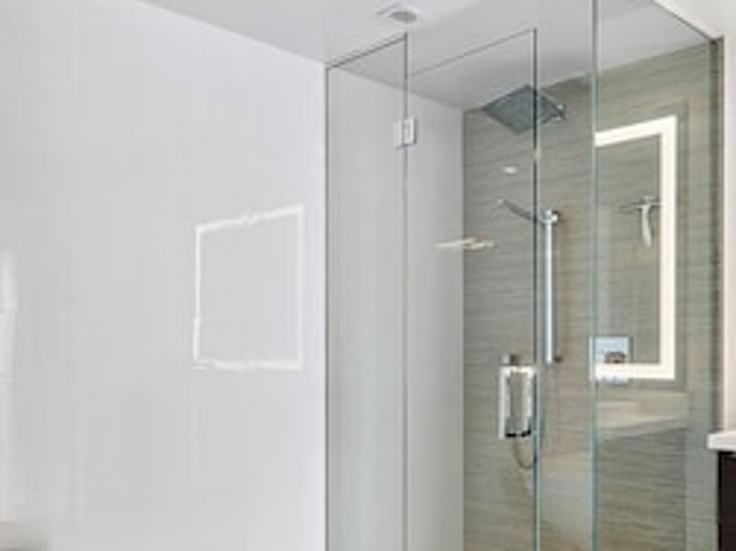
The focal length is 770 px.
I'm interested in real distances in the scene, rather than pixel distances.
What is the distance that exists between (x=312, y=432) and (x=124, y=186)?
4.16ft

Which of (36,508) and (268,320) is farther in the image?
(268,320)

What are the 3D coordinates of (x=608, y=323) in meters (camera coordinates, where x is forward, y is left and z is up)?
(2.58, -0.85, -0.17)

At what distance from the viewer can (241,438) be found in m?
3.23

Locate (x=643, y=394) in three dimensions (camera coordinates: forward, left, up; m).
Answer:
(2.65, -1.01, -0.44)

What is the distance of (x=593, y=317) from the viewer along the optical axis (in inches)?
101

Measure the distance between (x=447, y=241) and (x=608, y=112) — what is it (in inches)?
34.2

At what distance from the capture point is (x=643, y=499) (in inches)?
103

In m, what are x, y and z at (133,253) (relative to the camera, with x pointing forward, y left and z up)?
(3.01, 0.82, 0.06)

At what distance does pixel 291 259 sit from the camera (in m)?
3.44

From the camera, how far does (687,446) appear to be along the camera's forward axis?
275 cm

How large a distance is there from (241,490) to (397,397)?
2.44 ft

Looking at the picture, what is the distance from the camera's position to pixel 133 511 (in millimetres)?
2911

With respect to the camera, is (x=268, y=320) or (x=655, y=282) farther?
(x=268, y=320)

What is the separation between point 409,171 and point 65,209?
1.30 meters

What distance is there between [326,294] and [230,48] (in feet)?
3.53

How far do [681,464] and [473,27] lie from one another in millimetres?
1836

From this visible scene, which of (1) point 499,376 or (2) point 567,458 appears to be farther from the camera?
(1) point 499,376

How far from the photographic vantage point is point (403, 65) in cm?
332

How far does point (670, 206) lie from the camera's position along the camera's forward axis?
110 inches

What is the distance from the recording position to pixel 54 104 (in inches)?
114
